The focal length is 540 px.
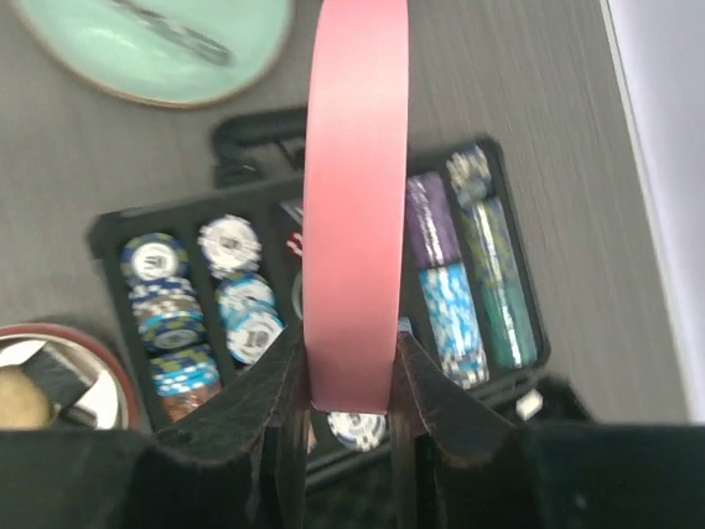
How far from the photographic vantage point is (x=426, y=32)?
0.500 m

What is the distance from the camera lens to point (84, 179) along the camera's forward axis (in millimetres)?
391

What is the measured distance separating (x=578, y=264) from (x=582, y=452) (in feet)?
1.850

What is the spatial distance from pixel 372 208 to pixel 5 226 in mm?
358

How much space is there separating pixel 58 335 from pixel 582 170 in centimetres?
50.2

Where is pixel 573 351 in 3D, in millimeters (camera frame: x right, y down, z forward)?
(227, 89, 543)

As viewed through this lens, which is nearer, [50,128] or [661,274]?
[50,128]

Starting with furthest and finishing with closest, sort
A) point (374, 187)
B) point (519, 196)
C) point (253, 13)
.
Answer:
point (519, 196) > point (253, 13) > point (374, 187)

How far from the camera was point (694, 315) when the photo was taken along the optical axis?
0.593 meters

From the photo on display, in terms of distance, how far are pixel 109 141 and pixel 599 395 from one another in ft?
1.697

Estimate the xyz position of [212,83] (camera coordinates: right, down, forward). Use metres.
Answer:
(-0.105, -0.136, 0.408)

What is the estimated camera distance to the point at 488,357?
17.33 inches

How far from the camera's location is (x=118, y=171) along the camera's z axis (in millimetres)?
399

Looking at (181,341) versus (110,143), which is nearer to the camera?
(181,341)

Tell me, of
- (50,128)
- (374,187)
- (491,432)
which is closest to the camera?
(491,432)

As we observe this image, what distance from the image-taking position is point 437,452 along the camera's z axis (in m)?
0.065

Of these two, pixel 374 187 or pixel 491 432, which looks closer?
pixel 491 432

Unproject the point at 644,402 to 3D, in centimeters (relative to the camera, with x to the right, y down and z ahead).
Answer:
(32.1, 15.1, 57.6)

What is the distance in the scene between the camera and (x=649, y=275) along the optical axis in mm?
588

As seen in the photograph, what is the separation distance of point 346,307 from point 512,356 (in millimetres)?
360

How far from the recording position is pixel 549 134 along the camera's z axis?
546 millimetres

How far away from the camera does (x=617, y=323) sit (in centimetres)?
56.7

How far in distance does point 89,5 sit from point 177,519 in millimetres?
432
